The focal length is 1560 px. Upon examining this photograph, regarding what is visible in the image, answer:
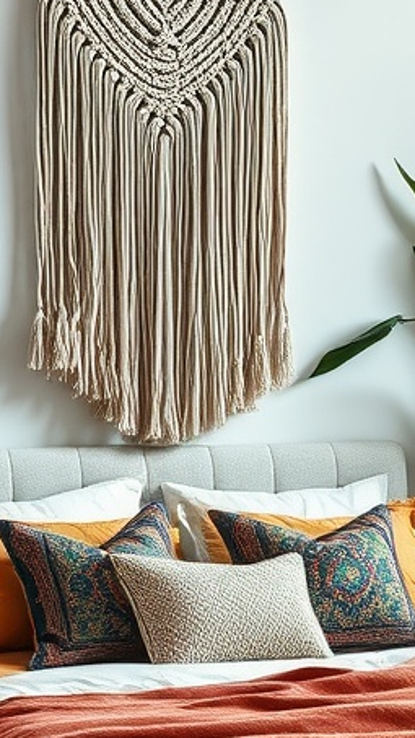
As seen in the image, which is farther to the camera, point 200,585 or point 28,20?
point 28,20

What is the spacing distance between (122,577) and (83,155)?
51.6 inches

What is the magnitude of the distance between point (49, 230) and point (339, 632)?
136cm

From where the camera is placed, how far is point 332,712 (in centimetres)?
284

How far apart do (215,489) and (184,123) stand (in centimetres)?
102

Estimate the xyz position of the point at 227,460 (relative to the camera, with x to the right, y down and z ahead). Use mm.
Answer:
(55, 257, 4393)

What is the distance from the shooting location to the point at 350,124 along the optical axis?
4.66m

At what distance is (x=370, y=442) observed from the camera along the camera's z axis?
460cm

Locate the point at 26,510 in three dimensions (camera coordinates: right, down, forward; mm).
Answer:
(-462, 362, 3973)

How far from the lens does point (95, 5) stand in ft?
14.1

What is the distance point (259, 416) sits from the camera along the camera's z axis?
4.54 metres

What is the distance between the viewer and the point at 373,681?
122 inches

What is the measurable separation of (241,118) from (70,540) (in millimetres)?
1422

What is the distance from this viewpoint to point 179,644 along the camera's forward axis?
3.43 m

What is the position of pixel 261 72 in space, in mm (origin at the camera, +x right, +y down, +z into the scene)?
(149, -830, 4475)

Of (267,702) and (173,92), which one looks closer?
(267,702)

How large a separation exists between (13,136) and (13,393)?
2.29 feet

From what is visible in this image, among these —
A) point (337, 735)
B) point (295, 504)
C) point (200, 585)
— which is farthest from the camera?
point (295, 504)

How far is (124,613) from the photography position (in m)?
3.56

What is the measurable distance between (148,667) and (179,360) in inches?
47.1

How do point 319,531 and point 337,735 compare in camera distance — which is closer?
point 337,735

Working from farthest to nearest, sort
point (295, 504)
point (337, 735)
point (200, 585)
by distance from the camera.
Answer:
1. point (295, 504)
2. point (200, 585)
3. point (337, 735)

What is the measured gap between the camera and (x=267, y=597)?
3523 mm
